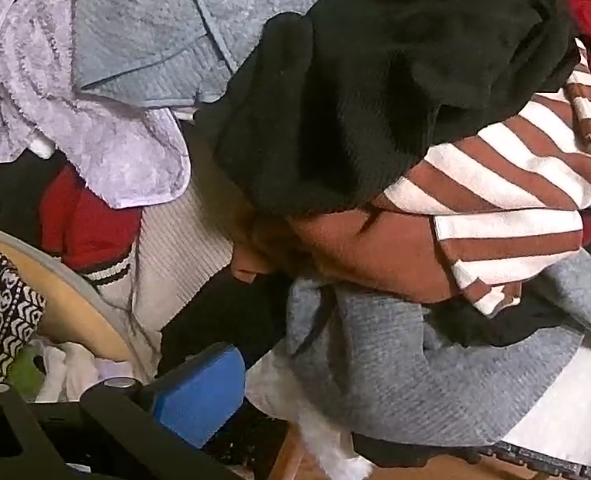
Say the depth of the spot at pixel (494, 436). -> 428 mm
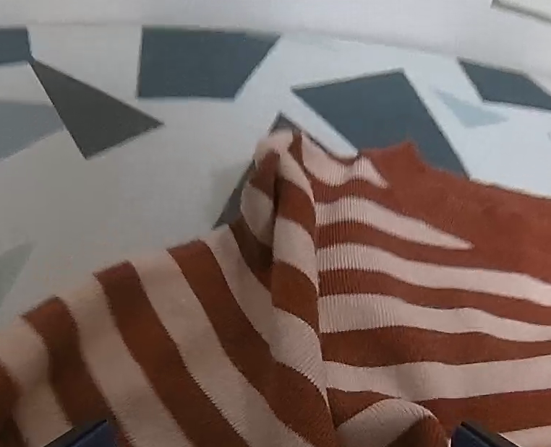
Say the depth of the spot at pixel (531, 169). -> 340 mm
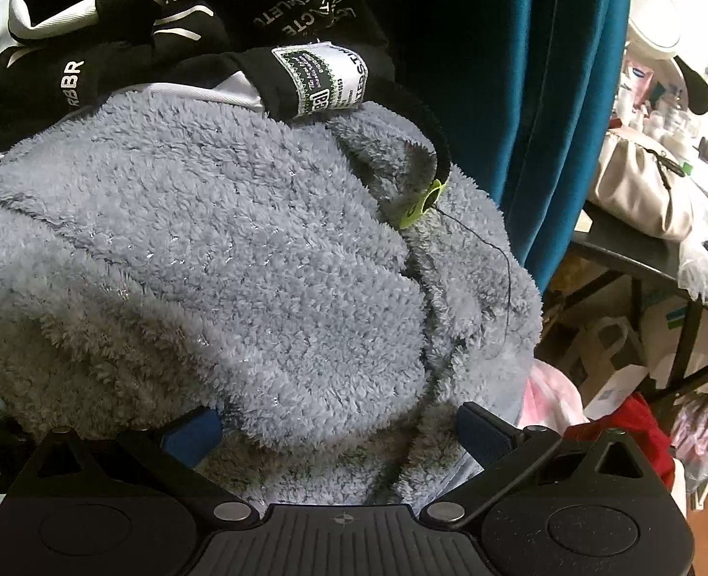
Say the depth of the spot at pixel (356, 197). -> 145 mm
